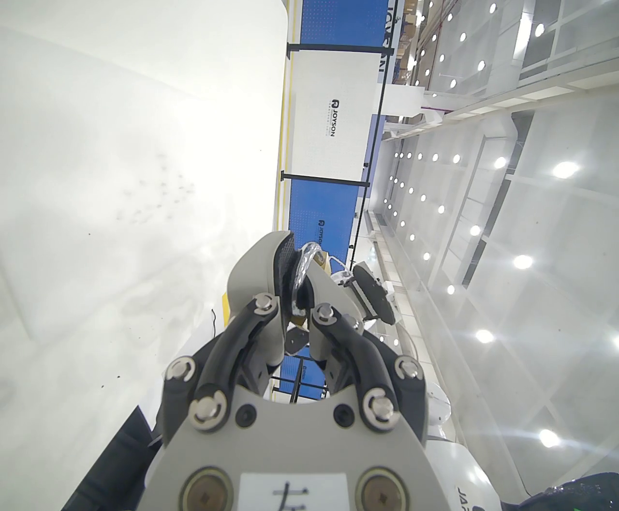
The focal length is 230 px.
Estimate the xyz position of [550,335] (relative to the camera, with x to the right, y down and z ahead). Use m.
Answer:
(6.693, 2.121, 5.697)

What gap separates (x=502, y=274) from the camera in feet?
24.201

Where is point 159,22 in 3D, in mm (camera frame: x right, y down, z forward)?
(-135, -223, 200)

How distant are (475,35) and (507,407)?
12.090 meters

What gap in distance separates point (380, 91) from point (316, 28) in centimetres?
97.9

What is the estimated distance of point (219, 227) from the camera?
0.410m

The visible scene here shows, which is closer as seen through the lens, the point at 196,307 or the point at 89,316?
the point at 89,316

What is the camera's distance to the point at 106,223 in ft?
0.651

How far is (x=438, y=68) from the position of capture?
9433mm

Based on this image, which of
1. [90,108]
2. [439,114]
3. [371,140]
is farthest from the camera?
[439,114]

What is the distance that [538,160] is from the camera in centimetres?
653.1

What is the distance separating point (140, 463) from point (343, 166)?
3.142m

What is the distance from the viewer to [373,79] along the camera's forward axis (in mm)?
2524

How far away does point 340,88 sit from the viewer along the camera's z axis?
2.625 m

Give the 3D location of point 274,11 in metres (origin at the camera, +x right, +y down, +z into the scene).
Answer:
(-0.055, -0.507, 0.446)

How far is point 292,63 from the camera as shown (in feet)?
8.565

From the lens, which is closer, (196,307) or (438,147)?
(196,307)

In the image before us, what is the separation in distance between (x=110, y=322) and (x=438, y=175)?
497.32 inches

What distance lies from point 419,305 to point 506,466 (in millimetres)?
5495

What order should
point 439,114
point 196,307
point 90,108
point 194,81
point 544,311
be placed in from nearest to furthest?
1. point 90,108
2. point 194,81
3. point 196,307
4. point 544,311
5. point 439,114

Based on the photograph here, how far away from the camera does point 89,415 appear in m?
0.215

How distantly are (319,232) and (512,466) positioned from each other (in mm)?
8231

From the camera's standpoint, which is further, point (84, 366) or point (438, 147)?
point (438, 147)
